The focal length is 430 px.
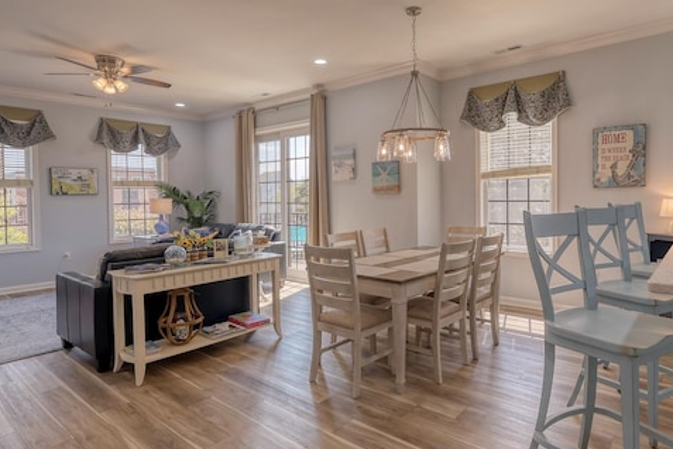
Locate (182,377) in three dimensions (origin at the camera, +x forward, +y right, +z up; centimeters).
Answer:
(336, -112, -112)

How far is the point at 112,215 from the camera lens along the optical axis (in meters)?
7.34

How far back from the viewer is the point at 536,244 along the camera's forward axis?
1.81m

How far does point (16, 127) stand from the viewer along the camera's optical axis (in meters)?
6.33

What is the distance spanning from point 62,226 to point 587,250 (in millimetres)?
7167

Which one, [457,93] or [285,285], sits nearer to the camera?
[457,93]

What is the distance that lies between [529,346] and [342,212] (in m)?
3.15

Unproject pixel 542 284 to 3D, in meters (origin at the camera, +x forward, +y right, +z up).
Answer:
(1.78, 0.88, -0.26)

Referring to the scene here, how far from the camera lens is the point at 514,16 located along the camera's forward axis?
353 cm

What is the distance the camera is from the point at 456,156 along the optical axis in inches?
205

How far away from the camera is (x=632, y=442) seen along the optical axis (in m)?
1.50

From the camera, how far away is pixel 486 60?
4726 millimetres

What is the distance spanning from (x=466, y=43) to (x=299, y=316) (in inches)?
132

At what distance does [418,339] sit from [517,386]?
952 millimetres

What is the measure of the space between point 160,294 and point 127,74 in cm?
249

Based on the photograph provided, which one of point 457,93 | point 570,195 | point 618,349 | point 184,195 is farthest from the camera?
point 184,195

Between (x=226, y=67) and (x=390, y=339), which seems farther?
(x=226, y=67)

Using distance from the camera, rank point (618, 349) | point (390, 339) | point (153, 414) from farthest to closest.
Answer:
1. point (390, 339)
2. point (153, 414)
3. point (618, 349)

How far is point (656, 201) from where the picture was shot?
3.75 metres

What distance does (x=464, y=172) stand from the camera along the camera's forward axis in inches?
202

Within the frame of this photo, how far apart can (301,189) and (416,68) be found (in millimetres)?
2677

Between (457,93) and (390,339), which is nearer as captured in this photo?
(390,339)

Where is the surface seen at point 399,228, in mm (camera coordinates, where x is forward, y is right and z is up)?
(5276, 798, -38)
